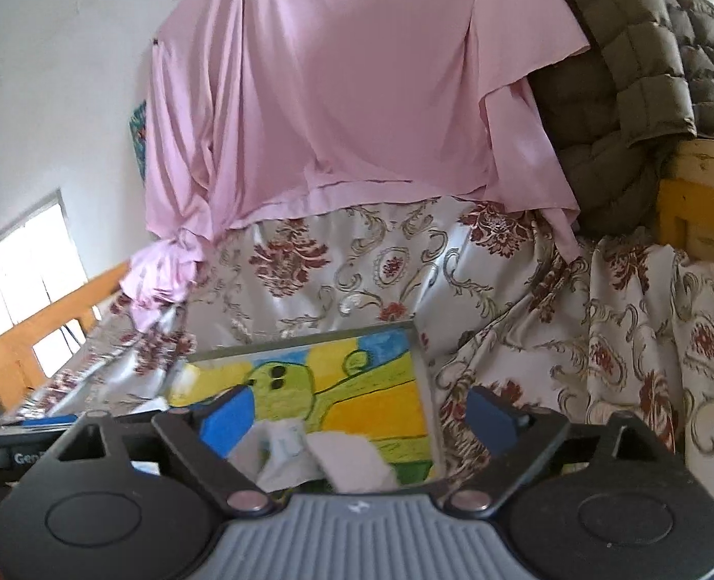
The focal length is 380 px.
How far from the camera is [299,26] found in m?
0.851

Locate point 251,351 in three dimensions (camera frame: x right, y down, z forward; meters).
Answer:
(-0.151, 0.087, 0.526)

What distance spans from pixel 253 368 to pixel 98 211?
114.7cm

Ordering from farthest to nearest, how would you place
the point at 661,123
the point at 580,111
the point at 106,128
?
1. the point at 106,128
2. the point at 580,111
3. the point at 661,123

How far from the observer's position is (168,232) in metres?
1.033

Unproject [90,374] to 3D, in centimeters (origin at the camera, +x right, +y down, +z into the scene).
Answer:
(-41.6, 12.9, 47.7)

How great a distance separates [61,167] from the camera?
45.13 inches

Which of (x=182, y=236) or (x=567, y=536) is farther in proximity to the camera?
(x=182, y=236)

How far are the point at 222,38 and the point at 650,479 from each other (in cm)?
122.6

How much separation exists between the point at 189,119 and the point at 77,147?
604mm

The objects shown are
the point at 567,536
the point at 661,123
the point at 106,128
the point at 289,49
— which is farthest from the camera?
the point at 106,128

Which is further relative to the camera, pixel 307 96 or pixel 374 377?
pixel 307 96

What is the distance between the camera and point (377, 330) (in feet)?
1.652

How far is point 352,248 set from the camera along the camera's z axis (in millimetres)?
641

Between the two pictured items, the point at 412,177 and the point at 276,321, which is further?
the point at 412,177

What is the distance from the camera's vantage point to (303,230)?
0.695 metres

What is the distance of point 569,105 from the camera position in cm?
54.5

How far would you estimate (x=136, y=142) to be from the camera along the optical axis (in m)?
1.061

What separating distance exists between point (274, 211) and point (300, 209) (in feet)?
0.216

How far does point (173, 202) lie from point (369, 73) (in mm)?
667

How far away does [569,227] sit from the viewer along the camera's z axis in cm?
55.7

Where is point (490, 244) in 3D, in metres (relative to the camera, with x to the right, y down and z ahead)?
(0.207, -0.071, 0.562)

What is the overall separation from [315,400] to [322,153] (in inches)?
25.69
